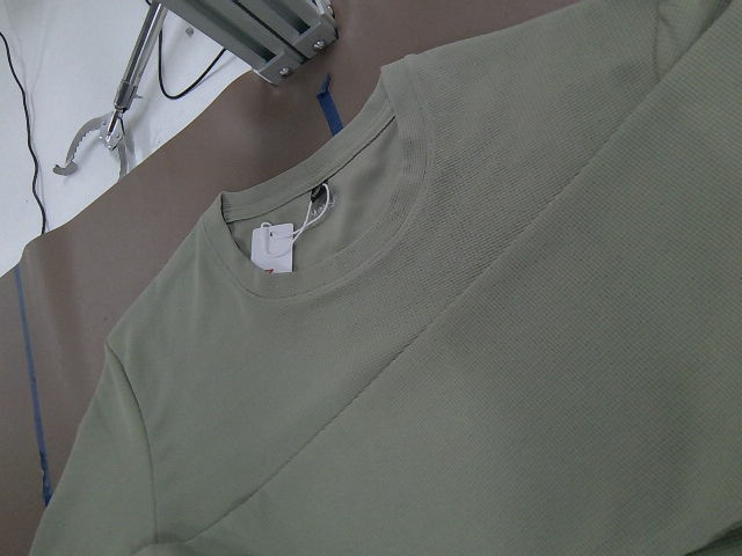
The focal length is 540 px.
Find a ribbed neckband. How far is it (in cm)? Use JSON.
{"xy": [395, 99], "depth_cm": 36.0}
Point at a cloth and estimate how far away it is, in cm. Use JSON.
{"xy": [490, 365], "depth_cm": 30.5}
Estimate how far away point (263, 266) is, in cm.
39.8
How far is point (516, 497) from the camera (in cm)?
28.8
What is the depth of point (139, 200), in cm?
48.1
